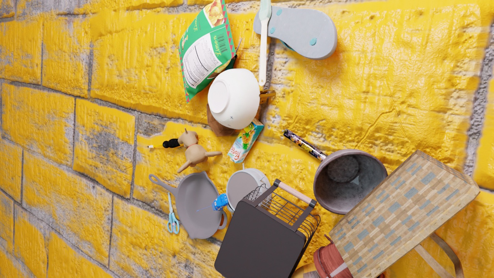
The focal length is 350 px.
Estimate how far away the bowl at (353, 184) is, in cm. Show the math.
Edge pixels: (320, 205), (374, 156)
True size across the view ≈ 14.7 cm
Apparent size = √((374 - 320)² + (205 - 156)²) = 73 px
Depth = focal length · true size / apparent size = 350 · 14.7 / 73 = 70.5 cm
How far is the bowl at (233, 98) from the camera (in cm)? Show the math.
Edge pixels: (234, 68), (234, 129)
True size across the view ≈ 15.0 cm
Apparent size = 129 - 68 = 61 px
Depth = focal length · true size / apparent size = 350 · 15.0 / 61 = 86.1 cm
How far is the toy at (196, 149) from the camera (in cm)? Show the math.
Edge pixels: (177, 172), (221, 152)
True size across the view ≈ 13.9 cm
Apparent size = √((221 - 177)² + (172 - 152)²) = 48 px
Depth = focal length · true size / apparent size = 350 · 13.9 / 48 = 101.4 cm
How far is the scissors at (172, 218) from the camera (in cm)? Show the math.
Edge pixels: (169, 192), (169, 232)
True size across the view ≈ 13.0 cm
Apparent size = 232 - 192 = 40 px
Depth = focal length · true size / apparent size = 350 · 13.0 / 40 = 113.8 cm
